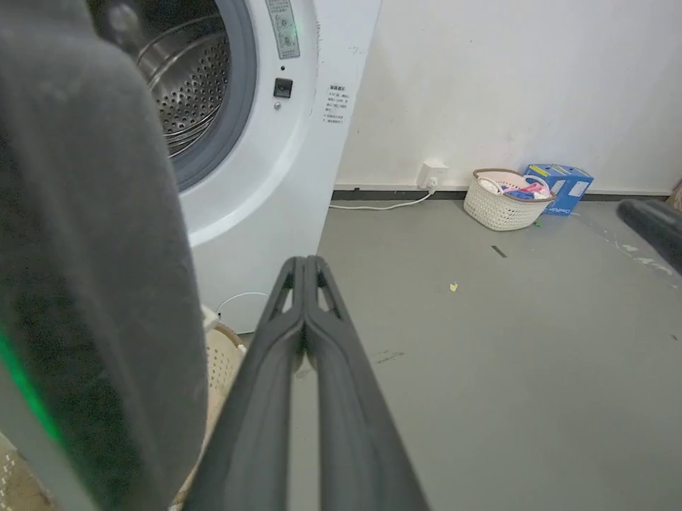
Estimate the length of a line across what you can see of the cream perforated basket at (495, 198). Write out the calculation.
Real size ≈ 27.4 cm
Opposite edges: (467, 192), (544, 209)
Size in the image = √((544 − 467)² + (209 − 192)²) = 79 px
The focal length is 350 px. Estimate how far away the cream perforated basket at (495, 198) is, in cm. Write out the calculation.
Distance from the camera = focal length × real size / size in the image = 350 × 27.4 / 79 = 121.4 cm
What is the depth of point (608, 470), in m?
0.62
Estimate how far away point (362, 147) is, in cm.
113.4
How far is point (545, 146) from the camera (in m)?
1.34
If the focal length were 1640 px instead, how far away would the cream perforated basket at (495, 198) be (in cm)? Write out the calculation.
Distance from the camera = focal length × real size / size in the image = 1640 × 27.4 / 79 = 568.8 cm
